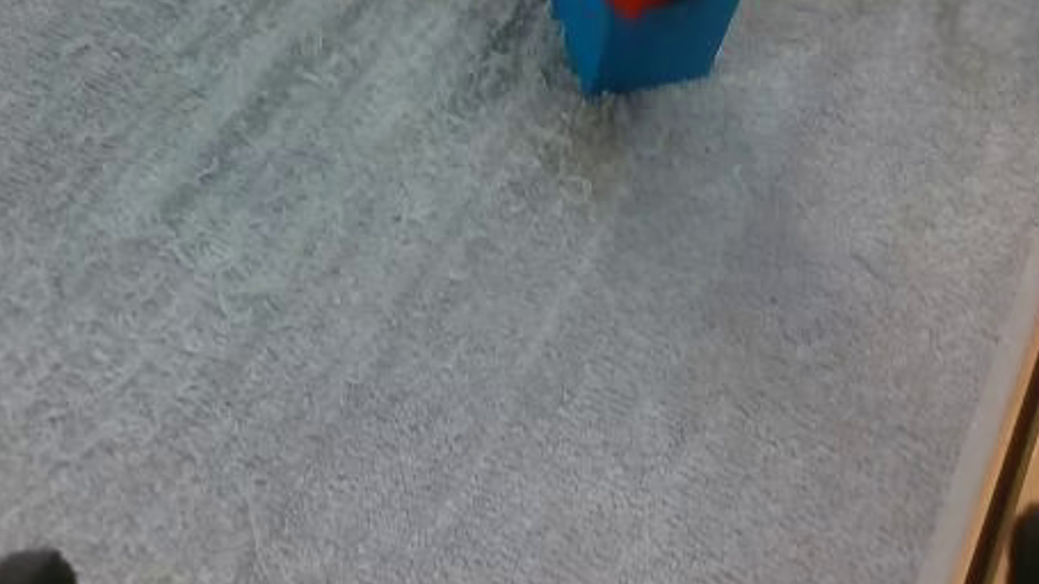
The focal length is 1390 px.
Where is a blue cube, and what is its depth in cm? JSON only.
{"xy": [667, 44], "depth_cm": 38.6}
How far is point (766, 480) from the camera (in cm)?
34.1
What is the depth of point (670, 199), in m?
0.38
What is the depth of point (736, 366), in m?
0.36
